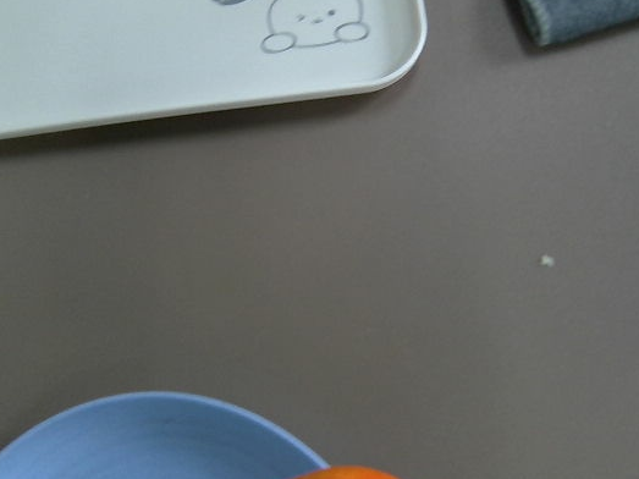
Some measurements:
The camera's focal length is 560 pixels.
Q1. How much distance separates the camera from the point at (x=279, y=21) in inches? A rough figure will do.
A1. About 13 inches.

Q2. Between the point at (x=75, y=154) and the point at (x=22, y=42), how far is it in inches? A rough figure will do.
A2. roughly 3 inches

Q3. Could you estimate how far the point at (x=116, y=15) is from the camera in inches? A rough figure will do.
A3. The camera is 13 inches from the point at (x=116, y=15).

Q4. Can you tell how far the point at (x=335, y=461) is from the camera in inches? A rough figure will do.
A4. Depth: 10 inches.

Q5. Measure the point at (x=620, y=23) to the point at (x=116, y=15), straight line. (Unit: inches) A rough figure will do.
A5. Approximately 11 inches.

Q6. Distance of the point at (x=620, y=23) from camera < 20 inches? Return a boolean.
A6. true

